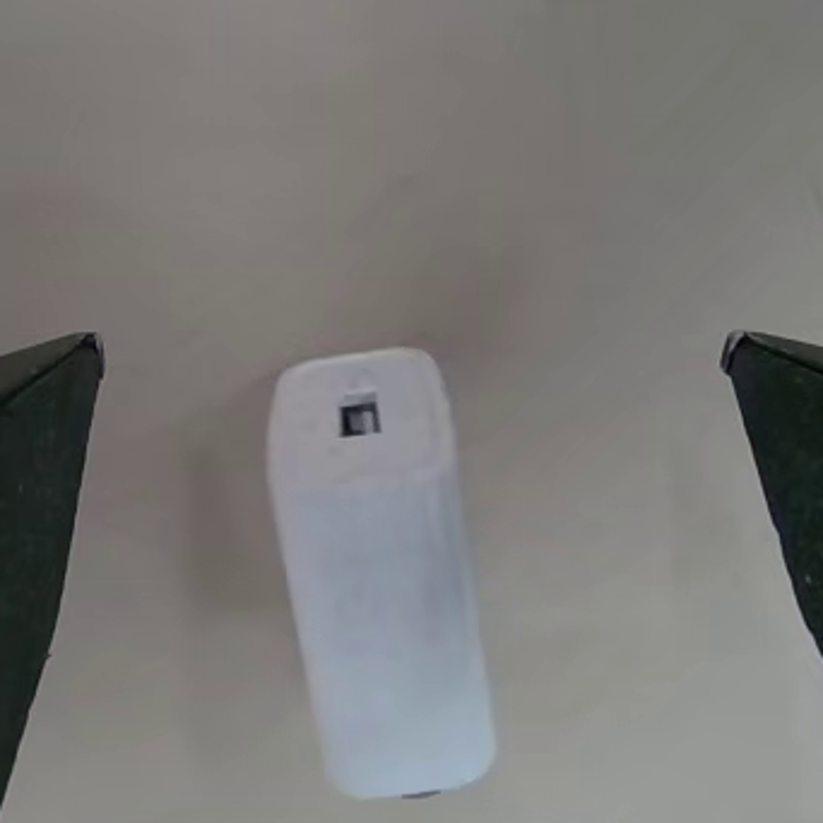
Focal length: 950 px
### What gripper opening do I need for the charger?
0.022 m

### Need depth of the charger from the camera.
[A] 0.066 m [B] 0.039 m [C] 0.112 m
[C]

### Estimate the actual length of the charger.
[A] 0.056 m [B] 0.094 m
[A]

